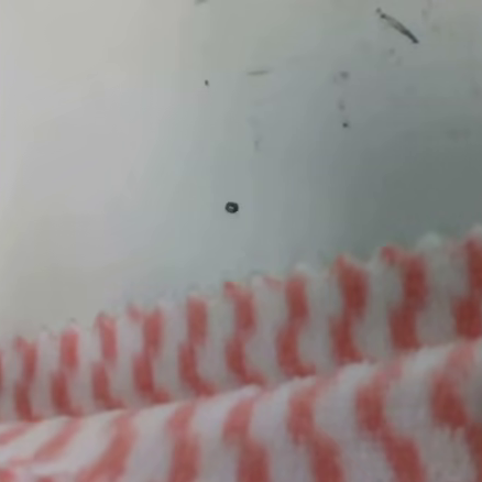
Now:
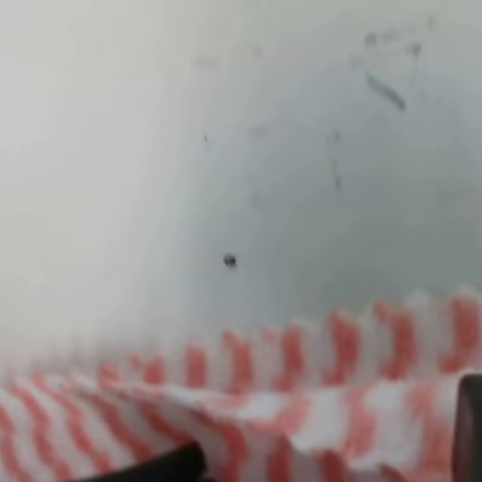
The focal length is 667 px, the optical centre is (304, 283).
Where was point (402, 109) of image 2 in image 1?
[414, 45]
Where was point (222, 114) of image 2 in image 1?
[223, 56]
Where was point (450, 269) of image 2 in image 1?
[464, 215]
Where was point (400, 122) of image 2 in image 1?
[411, 60]
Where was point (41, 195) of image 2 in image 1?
[35, 145]
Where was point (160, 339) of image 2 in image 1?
[159, 293]
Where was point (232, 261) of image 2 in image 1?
[235, 209]
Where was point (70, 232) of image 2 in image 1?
[66, 183]
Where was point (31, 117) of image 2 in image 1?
[24, 63]
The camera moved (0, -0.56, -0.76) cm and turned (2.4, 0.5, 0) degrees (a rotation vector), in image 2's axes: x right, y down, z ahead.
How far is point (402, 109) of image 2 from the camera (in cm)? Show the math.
Same point in image 1: (414, 45)
Lens distortion: small
Without the rotation = (414, 45) rotated by (-2.4, -0.5, 0) degrees = (407, 76)
Parallax in y = 76 − 109 = -33 px
Pixels from centre = 76 − 283 = -207 px
Depth = (focal length × move down − pixels from centre × move ahead) ÷ parallax = (667 × (-0.56) − (-207) × (-0.76)) ÷ (-33) = (-373.52 − 157.32) ÷ (-33) = -530.84 ÷ (-33) = 16.1 cm
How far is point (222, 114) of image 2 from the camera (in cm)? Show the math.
Same point in image 1: (223, 56)
Lens distortion: small
Without the rotation = (223, 56) rotated by (-2.4, -0.5, 0) degrees = (218, 87)
Parallax in y = 87 − 114 = -27 px
Pixels from centre = 87 − 283 = -196 px
Depth = (focal length × move down − pixels from centre × move ahead) ÷ parallax = (667 × (-0.56) − (-196) × (-0.76)) ÷ (-27) = (-373.52 − 148.96) ÷ (-27) = -522.48 ÷ (-27) = 19.4 cm
